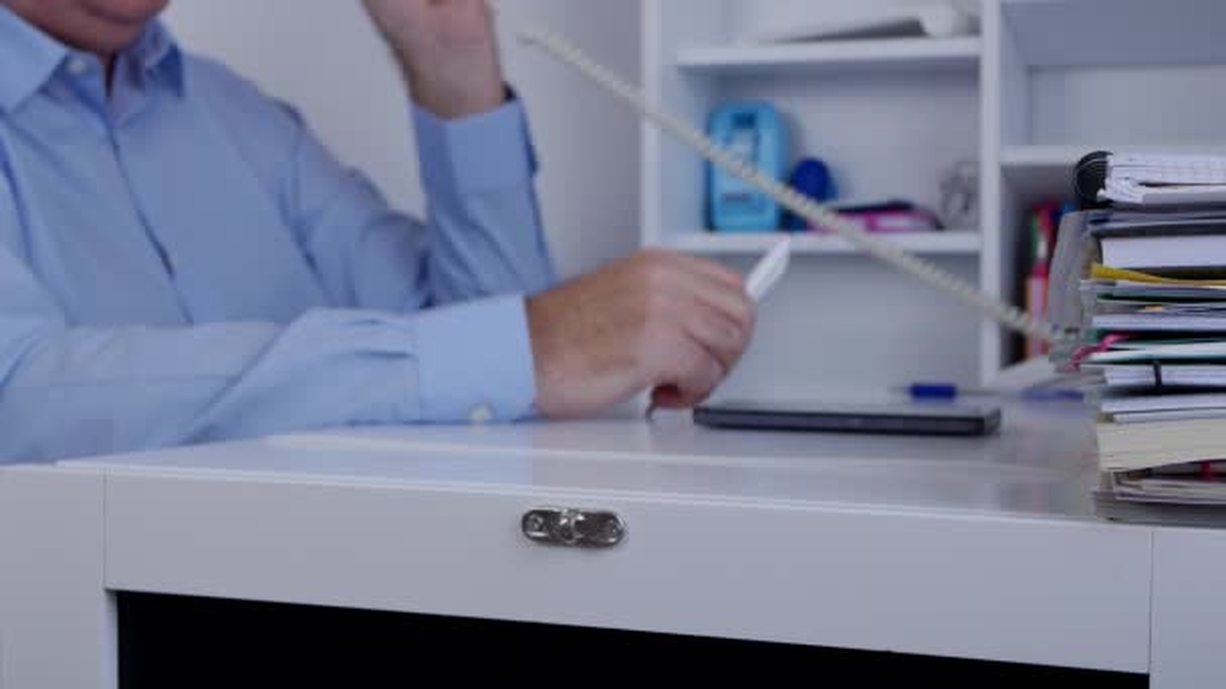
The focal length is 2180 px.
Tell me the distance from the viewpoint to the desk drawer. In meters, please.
1.16
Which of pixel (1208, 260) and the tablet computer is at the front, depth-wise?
pixel (1208, 260)
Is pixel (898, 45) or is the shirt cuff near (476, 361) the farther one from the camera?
pixel (898, 45)
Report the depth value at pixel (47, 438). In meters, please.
1.56
